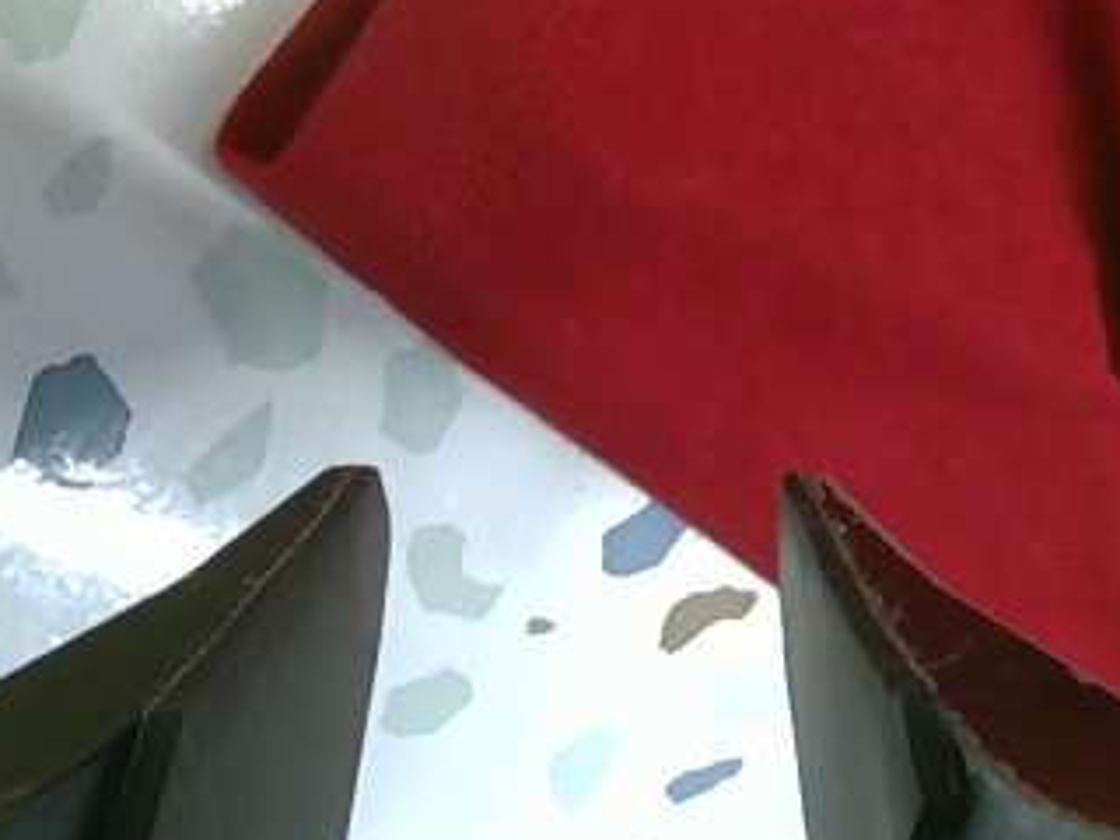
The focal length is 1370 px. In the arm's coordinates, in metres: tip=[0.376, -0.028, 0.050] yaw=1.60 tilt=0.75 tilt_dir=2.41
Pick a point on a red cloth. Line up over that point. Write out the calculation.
Red cloth: pixel (1062, 33)
Going straight down, the gripper lands at: (423, 375)
Error right in the picture ≈ 0.107 m
Error up in the picture ≈ 0.038 m
Picture right, in the arm's axes = (cos(yaw), sin(yaw)) = (cos(1.60), sin(1.60)) = (-0.029, 1.000)
Picture up, in the arm's axes = (-sin(yaw), cos(yaw)) = (-1.000, -0.029)
Move = error right × picture right + error up × picture up = 0.107 × (-0.029, 1.000) + 0.038 × (-1.000, -0.029) = (-0.041, 0.106) m
Target = tip + move = (0.376, -0.028) + (-0.041, 0.106) = (0.335, 0.078) m
Length of the move = √((-0.041)² + 0.106²) = 0.114 m
Lined up already (within 0.02 m)? 0.114 ≥ 0.02, so no
